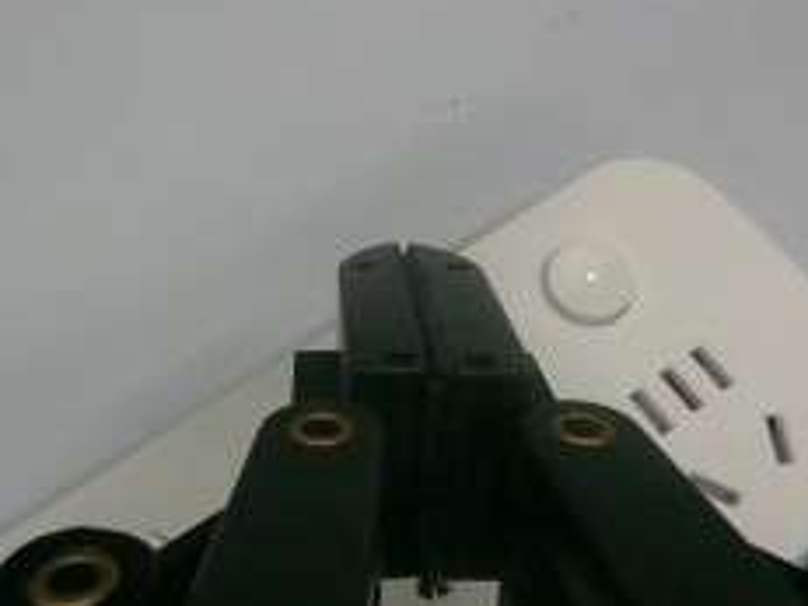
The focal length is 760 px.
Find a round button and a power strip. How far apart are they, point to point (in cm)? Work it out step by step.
Round button: pixel (592, 281), depth ≈ 12.9 cm
Power strip: pixel (729, 401), depth ≈ 12.2 cm
Gap across the image ≈ 2.8 cm
Depth gap = 12.9 - 12.2 = 0.7 cm
Total distance = sqrt(gap across the image^2 + depth gap^2) = sqrt(2.8^2 + 0.7^2) = 2.9 cm
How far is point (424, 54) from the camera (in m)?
0.192
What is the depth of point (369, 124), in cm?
18.3
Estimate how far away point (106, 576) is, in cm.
6.2
